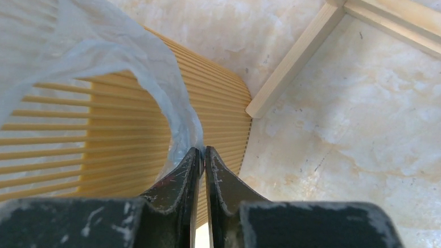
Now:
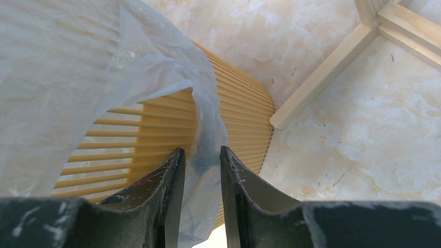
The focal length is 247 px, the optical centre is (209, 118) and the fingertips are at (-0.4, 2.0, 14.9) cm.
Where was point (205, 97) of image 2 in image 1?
[165, 86]
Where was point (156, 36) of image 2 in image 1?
[102, 25]
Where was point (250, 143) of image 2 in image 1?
[229, 134]
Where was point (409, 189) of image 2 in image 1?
[388, 166]
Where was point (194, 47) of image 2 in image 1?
[148, 34]
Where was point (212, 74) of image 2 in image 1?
[172, 62]
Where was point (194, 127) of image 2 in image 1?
[157, 119]
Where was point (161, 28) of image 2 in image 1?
[109, 17]
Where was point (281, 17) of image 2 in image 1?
[250, 5]
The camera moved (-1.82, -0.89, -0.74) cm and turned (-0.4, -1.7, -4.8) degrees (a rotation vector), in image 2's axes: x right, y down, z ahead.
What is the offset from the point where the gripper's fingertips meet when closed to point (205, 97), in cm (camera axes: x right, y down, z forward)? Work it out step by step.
In image 1: (165, 86)
Lens distortion: small
Without the rotation = (165, 86) rotated by (0.4, 1.7, 4.8) degrees = (175, 81)
Shift in x = 175 − 205 = -30 px
Pixels from centre = 175 − 209 = -34 px
Depth = (focal length × move right − pixels from centre × move ahead) / shift = (247 × (-1.82) − (-34) × (-0.74)) / (-30) = (-449.54 − 25.16) / (-30) = -474.7 / (-30) = 15.8 cm
Right of the camera = (x − centre x) × depth / focal length = (205 − 209) × 15.8 / 247 = -0.3 cm
Down from the camera = (y − centre y) × depth / focal length = (97 − 118) × 15.8 / 247 = -1.3 cm
Offset = (right, down, depth) − fingertips = (-0.3, -1.3, 15.8) − (-0.4, 2.0, 14.9) = (0.1, -3.3, 0.9) cm
Would the fingertips close on that exact spot? no
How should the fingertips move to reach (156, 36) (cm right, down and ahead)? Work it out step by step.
In image 1: (102, 25)
Lens distortion: small
Without the rotation = (102, 25) rotated by (0.4, 1.7, 4.8) degrees = (118, 16)
Shift in x = 118 − 156 = -38 px
Pixels from centre = 118 − 209 = -91 px
Depth = (focal length × move right − pixels from centre × move ahead) / shift = (247 × (-1.82) − (-91) × (-0.74)) / (-38) = (-449.54 − 67.34) / (-38) = -516.88 / (-38) = 13.6 cm
Right of the camera = (x − centre x) × depth / focal length = (156 − 209) × 13.6 / 247 = -2.9 cm
Down from the camera = (y − centre y) × depth / focal length = (36 − 118) × 13.6 / 247 = -4.5 cm
Offset = (right, down, depth) − fingertips = (-2.9, -4.5, 13.6) − (-0.4, 2.0, 14.9) = (-2.5, -6.5, -1.3) cm
Would the fingertips close on that exact spot? no
